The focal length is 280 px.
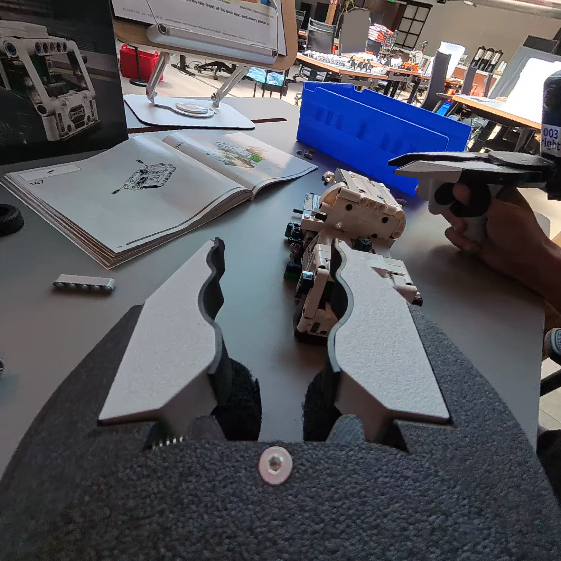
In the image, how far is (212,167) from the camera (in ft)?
1.238

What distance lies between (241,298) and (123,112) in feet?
1.061

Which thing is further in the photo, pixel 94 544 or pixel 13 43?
pixel 13 43

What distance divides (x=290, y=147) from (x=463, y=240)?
0.350 m

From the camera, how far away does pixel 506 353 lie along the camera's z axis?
25.7 centimetres

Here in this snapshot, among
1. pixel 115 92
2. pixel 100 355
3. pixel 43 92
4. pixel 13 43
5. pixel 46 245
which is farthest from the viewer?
pixel 115 92

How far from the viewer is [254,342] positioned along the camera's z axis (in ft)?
0.685

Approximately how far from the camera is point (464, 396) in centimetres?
6.7

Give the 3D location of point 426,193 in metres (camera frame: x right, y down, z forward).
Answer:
(0.195, -0.118, 0.368)

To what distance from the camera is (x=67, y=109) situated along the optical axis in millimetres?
313

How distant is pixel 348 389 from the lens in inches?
2.76

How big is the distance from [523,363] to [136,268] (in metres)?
0.350

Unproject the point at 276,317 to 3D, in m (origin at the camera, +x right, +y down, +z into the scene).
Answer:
(-0.003, 0.030, 0.229)

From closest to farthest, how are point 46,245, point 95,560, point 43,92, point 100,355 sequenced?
point 95,560 → point 100,355 → point 46,245 → point 43,92

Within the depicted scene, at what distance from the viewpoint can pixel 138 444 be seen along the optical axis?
0.057m

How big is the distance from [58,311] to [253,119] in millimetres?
577

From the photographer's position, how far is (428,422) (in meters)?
0.062

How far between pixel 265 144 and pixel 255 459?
54.3cm

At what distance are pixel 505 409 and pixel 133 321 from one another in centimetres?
10.0

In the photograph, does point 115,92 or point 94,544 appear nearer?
point 94,544

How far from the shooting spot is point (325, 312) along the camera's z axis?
0.202 metres

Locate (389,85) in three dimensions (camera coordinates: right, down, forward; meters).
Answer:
(1.632, -2.941, 4.097)

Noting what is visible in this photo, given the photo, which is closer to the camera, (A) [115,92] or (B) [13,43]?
(B) [13,43]
